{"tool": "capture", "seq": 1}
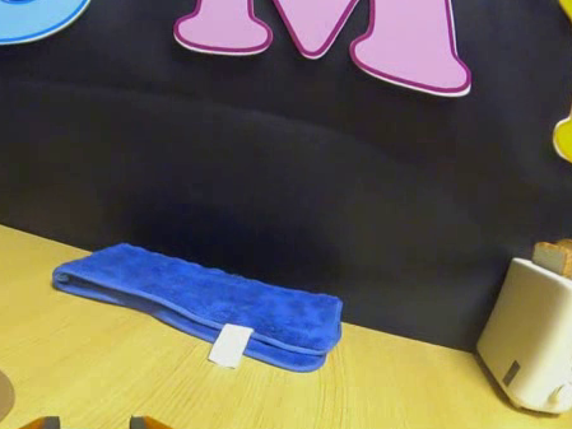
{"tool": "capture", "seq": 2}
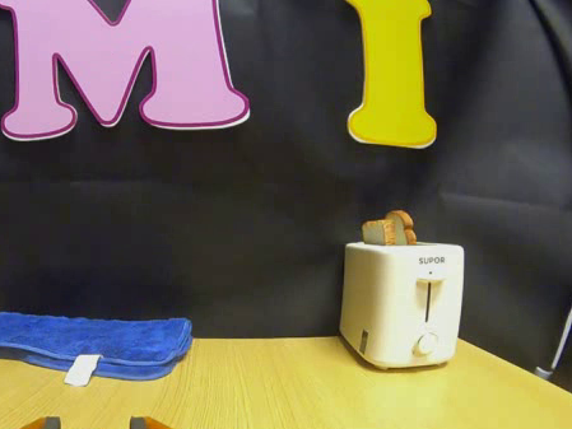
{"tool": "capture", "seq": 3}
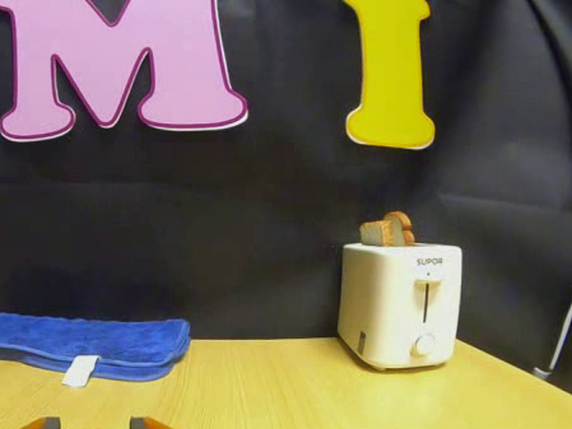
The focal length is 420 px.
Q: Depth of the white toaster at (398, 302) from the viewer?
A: 446 millimetres
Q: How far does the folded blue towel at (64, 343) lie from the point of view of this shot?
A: 477 millimetres
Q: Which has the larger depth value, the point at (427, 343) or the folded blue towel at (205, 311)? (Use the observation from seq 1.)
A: the point at (427, 343)
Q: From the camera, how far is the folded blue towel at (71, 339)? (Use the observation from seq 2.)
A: 490 millimetres
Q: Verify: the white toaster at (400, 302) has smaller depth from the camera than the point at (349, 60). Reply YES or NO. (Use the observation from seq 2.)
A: YES
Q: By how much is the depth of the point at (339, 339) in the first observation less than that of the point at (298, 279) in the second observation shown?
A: 159 millimetres
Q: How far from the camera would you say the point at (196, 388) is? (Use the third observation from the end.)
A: 308 millimetres
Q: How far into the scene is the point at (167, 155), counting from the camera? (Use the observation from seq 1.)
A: 560 millimetres
